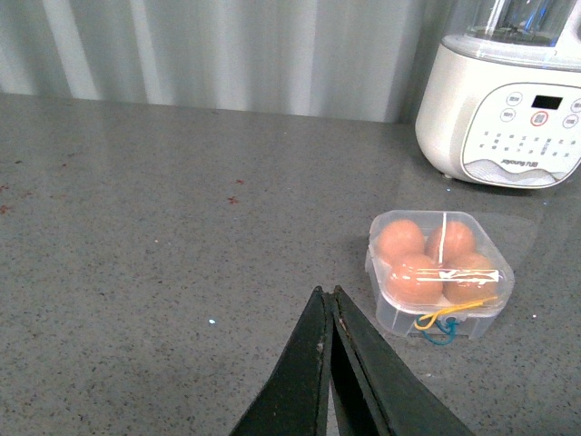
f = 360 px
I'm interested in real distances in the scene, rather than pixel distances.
Going straight from point (338, 273) to point (462, 181) covers 30 centimetres.
Between point (462, 181) and point (132, 282), the one lying at greater depth is point (462, 181).
The segment joining point (132, 282) and point (526, 227) has a length of 45 centimetres.
